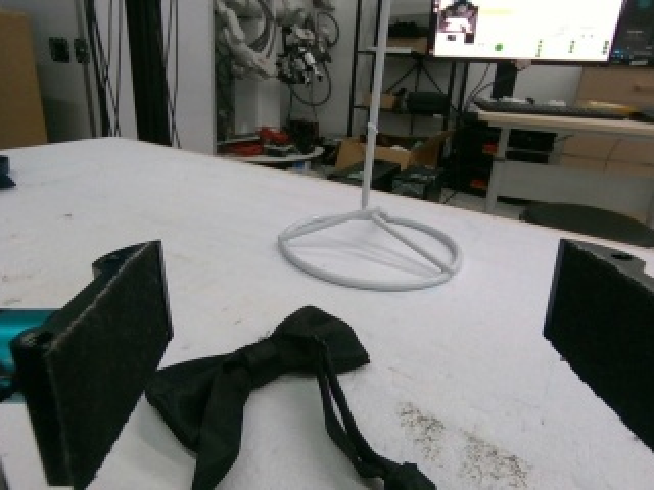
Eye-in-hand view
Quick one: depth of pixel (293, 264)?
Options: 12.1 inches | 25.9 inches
12.1 inches
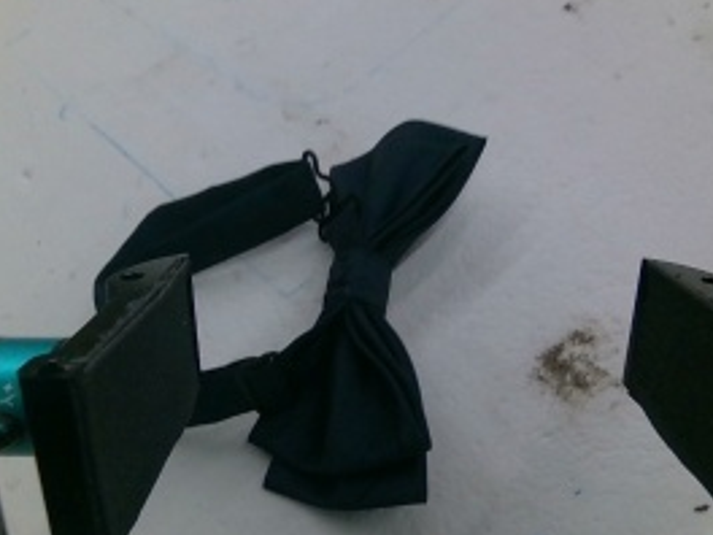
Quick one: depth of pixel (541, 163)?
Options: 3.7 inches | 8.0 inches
8.0 inches
